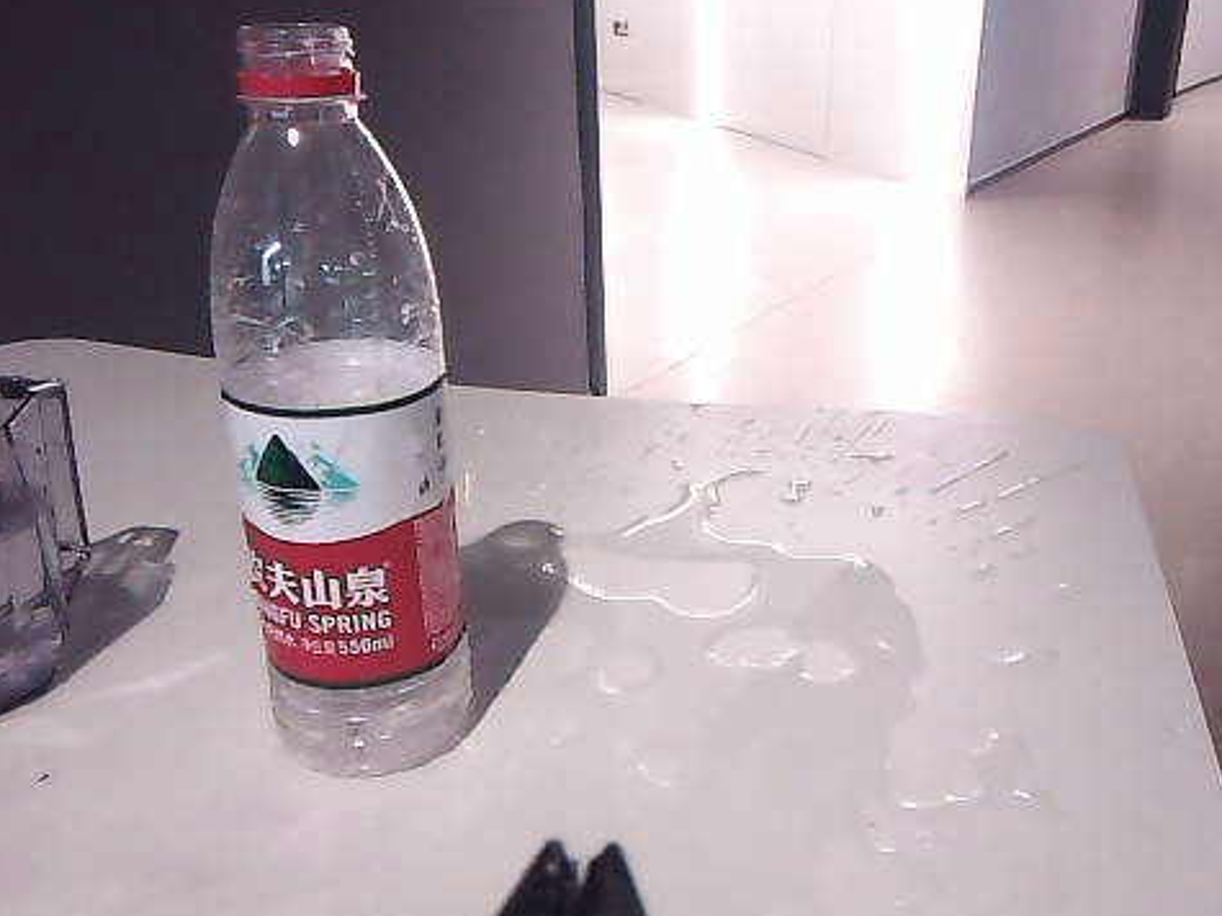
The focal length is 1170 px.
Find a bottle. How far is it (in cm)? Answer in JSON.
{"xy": [320, 266], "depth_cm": 31.8}
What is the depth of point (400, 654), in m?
0.364
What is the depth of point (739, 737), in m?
0.404
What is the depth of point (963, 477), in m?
0.610
